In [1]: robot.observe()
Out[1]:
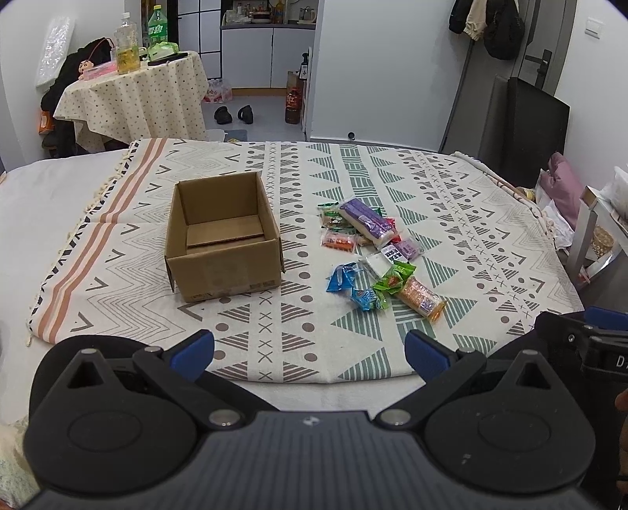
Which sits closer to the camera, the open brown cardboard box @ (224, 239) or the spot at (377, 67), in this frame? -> the open brown cardboard box @ (224, 239)
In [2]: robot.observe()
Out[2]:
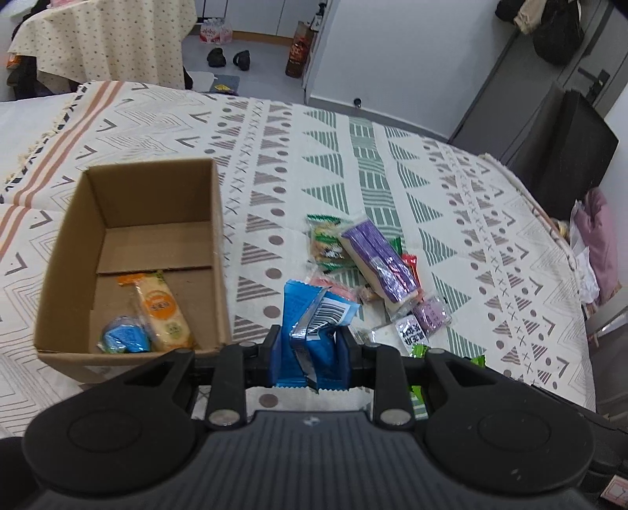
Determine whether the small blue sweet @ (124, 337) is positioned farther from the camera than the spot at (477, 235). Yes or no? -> no
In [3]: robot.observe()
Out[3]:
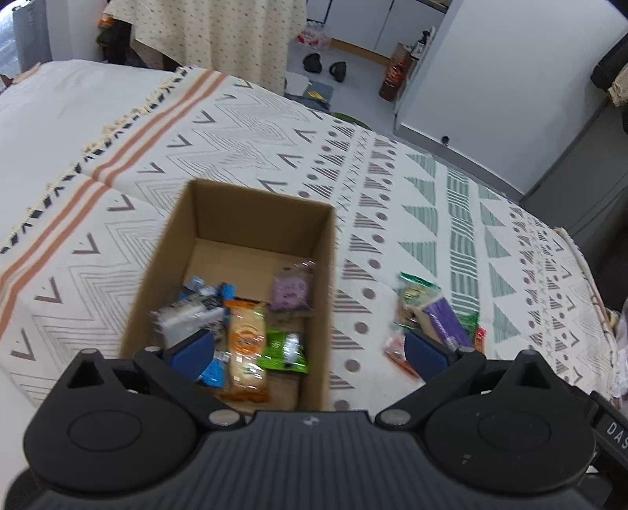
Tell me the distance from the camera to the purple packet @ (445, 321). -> around 32 cm
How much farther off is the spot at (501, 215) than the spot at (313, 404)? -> around 33 cm
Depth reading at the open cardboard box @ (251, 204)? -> around 30 cm
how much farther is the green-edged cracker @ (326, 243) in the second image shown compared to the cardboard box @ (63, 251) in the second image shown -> around 17 cm
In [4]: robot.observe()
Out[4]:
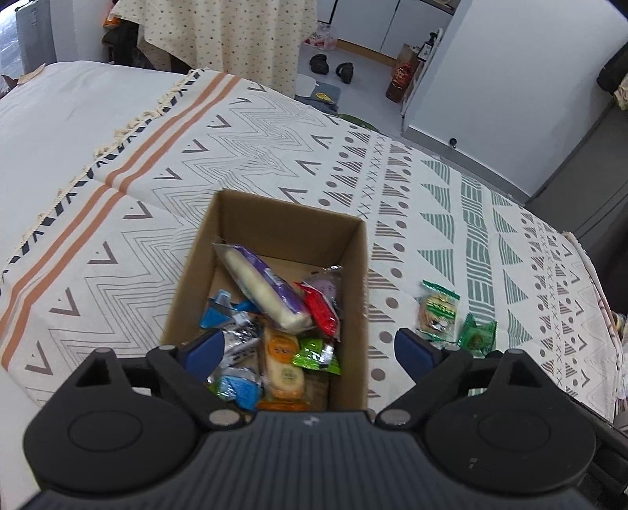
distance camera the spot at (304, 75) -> around 161 cm
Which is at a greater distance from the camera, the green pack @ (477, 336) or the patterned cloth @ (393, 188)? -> the patterned cloth
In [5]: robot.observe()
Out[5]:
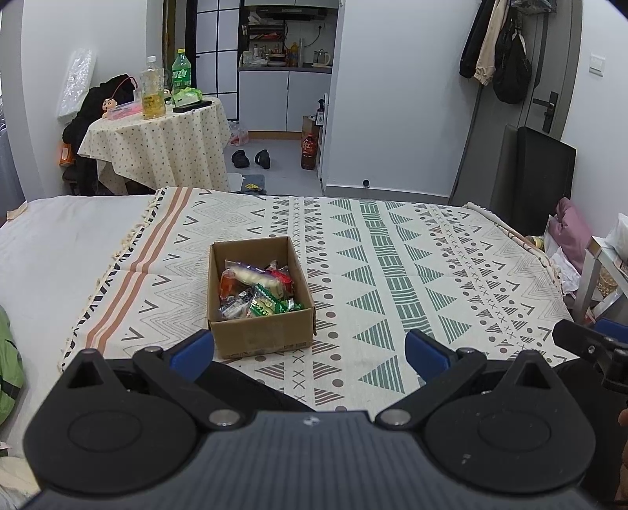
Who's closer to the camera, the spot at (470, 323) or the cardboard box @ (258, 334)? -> the cardboard box @ (258, 334)
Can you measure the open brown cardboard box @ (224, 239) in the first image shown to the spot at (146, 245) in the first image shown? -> around 16 cm
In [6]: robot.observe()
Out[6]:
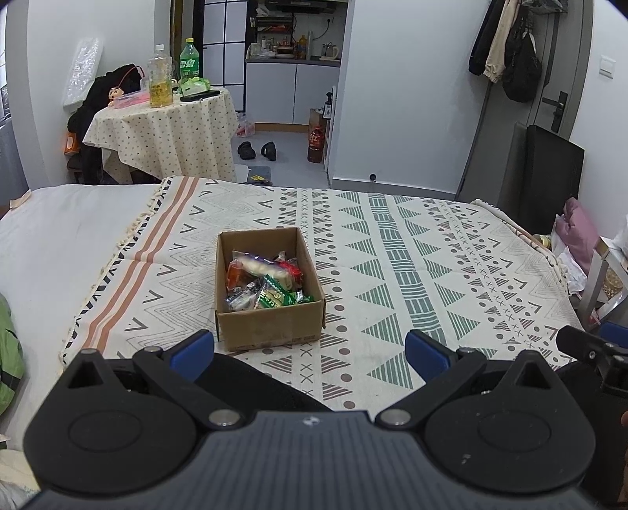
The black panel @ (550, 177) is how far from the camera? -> around 77 cm
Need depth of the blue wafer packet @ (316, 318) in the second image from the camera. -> around 14 cm
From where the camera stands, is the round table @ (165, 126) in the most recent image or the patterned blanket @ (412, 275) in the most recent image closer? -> the patterned blanket
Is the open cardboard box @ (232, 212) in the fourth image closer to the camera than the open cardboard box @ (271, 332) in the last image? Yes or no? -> yes
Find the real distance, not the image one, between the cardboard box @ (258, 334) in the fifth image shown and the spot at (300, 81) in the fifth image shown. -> around 278 cm
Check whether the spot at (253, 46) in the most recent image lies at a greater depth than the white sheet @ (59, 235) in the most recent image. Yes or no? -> yes
